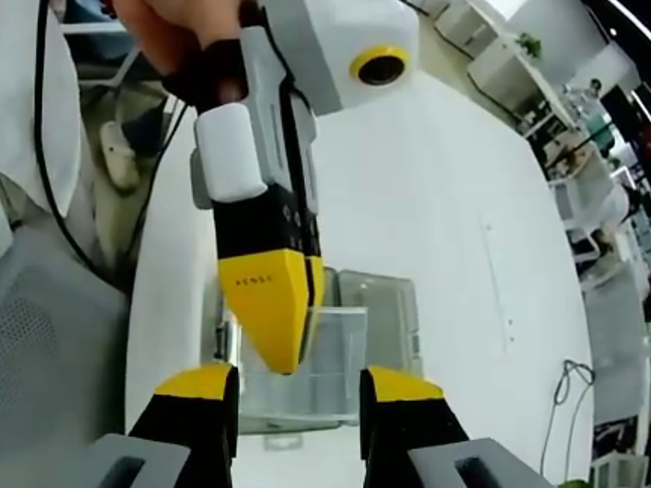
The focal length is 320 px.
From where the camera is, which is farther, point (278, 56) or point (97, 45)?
point (97, 45)

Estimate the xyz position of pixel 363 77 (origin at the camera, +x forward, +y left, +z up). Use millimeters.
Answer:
(133, -19, 77)

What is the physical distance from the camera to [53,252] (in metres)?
0.152

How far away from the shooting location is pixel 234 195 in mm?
101

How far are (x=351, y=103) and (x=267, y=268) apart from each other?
10.2 centimetres

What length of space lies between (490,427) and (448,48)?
4.465 metres

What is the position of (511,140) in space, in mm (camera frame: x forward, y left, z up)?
(940, -660, 348)

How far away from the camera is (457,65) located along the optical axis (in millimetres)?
3295

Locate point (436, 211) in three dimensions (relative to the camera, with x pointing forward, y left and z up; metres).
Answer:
(0.529, -0.193, 0.054)

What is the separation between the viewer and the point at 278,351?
0.110m

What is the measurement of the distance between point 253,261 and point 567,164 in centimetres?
426.7

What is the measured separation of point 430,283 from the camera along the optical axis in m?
0.454

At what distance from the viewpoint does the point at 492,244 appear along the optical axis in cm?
58.7

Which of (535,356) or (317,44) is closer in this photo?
(317,44)

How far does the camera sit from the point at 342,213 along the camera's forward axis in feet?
1.393

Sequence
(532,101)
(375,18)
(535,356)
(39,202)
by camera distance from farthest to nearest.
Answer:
(532,101), (535,356), (39,202), (375,18)

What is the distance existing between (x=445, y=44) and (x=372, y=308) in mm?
4522

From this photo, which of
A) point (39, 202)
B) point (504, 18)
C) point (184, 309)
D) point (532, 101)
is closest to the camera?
point (39, 202)

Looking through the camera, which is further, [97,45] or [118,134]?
[118,134]

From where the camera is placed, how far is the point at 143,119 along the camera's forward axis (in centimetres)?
89.4

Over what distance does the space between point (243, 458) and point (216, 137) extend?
291 millimetres

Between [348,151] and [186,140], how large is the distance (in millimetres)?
245

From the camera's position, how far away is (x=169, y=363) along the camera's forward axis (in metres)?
0.256
